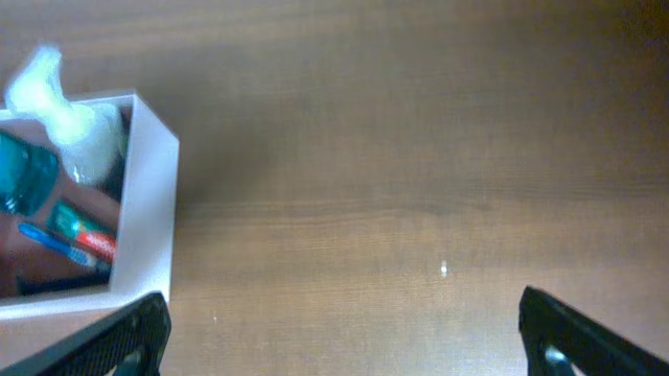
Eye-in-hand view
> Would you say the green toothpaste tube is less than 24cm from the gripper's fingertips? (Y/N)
N.
